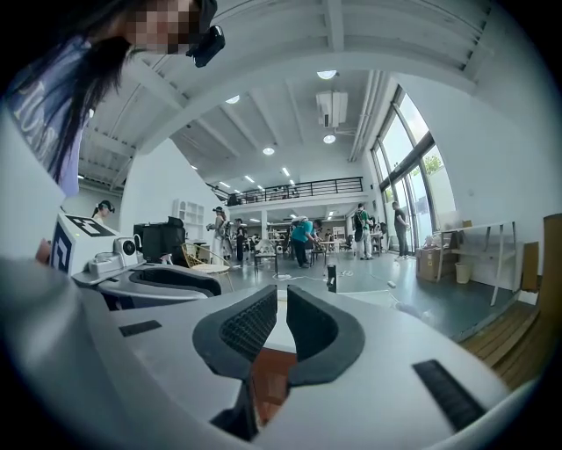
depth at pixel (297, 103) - 156.1 in
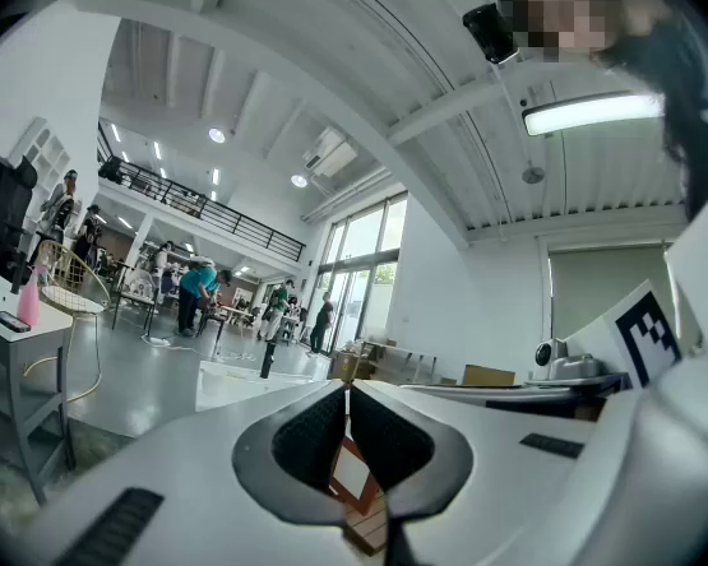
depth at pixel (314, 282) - 236.4 in
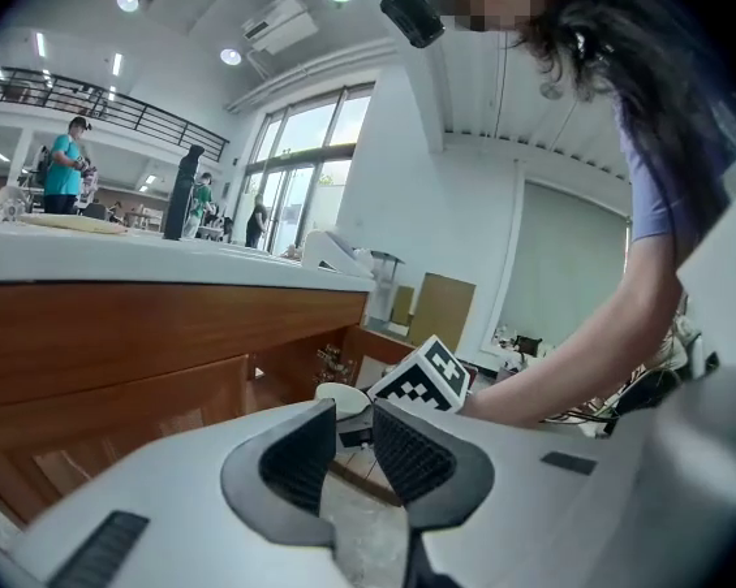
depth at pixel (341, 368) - 16.3 in
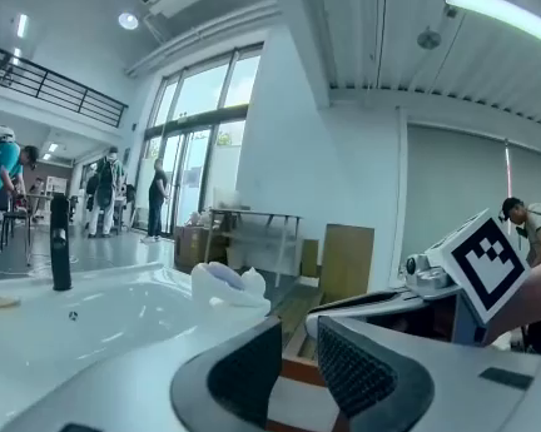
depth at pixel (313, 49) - 56.7 in
